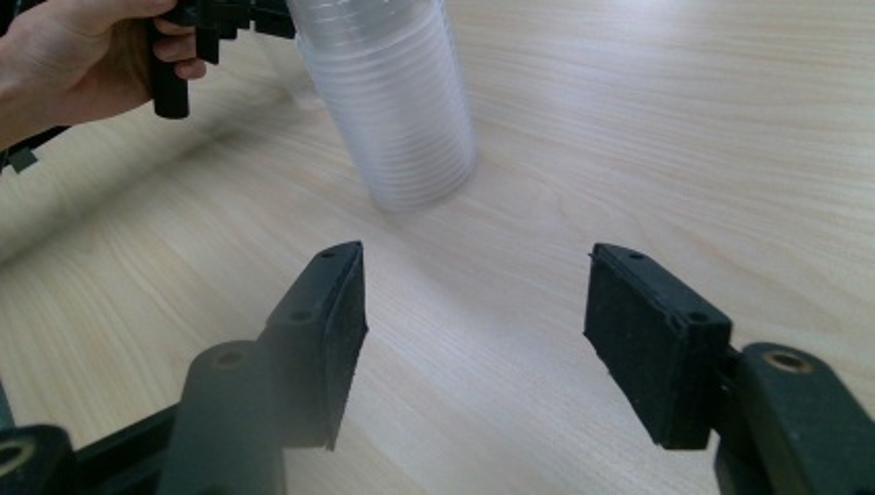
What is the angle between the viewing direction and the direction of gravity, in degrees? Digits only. 43
